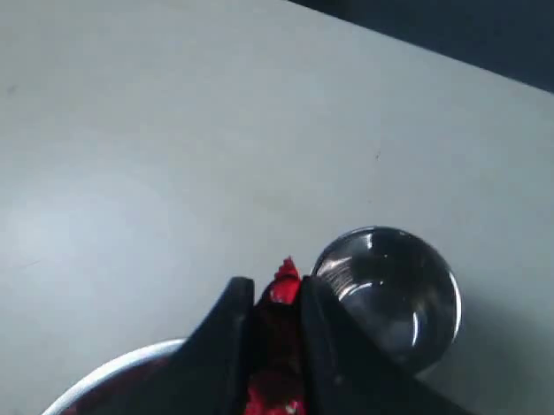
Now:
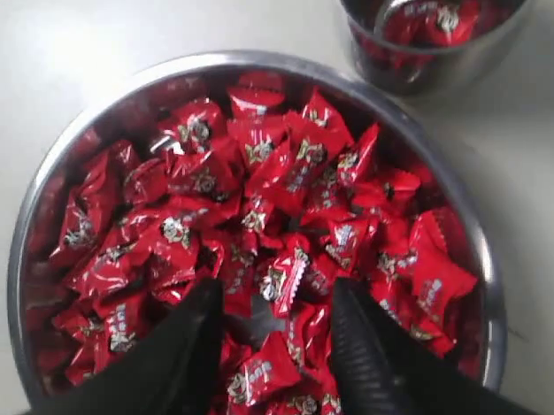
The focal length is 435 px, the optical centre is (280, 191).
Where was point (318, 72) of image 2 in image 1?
hidden
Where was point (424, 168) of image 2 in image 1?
out of view
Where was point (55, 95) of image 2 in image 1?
[46, 350]
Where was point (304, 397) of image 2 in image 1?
out of view
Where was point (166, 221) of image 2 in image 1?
out of view
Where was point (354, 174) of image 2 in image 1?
out of view
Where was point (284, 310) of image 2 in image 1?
out of view
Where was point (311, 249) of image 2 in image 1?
out of view
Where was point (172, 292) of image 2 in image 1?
out of view
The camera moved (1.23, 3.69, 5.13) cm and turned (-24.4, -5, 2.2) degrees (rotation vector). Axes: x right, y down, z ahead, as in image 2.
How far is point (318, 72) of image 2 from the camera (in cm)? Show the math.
Same point in image 1: hidden, so can't triangulate
Depth by eye: about 19.0 cm
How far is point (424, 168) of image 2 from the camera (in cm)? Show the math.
Same point in image 1: out of view, so can't triangulate
Depth by eye: about 18.1 cm
